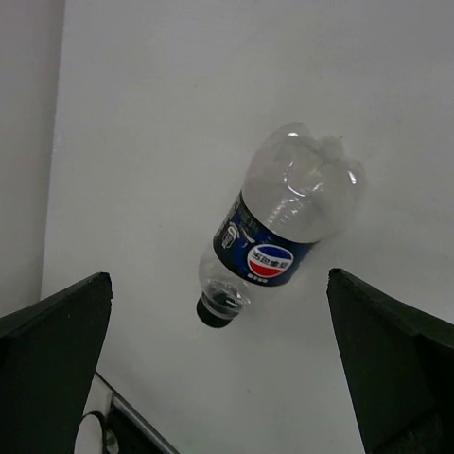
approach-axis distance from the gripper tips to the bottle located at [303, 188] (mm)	68
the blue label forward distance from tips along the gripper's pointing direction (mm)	44
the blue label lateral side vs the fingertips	right
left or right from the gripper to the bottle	right
